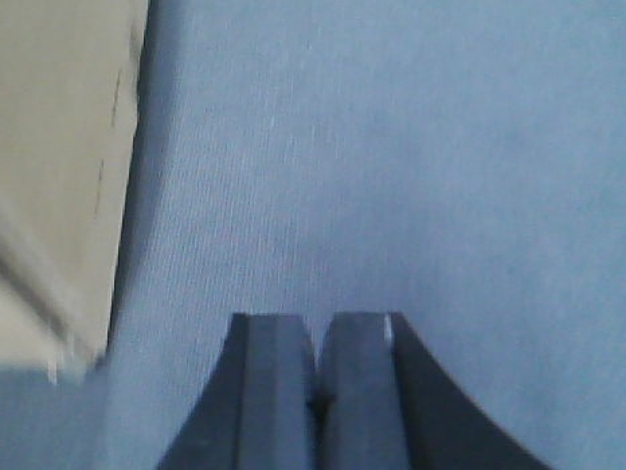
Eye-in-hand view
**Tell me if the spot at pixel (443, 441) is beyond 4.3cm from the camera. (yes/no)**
yes

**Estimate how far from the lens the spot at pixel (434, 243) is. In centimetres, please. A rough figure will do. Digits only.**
37

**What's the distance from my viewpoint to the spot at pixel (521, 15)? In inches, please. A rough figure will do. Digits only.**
17

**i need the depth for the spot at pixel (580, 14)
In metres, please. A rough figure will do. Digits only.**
0.45

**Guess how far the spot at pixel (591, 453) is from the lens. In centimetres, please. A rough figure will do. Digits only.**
33

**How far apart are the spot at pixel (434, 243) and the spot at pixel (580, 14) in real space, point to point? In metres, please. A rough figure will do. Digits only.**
0.21

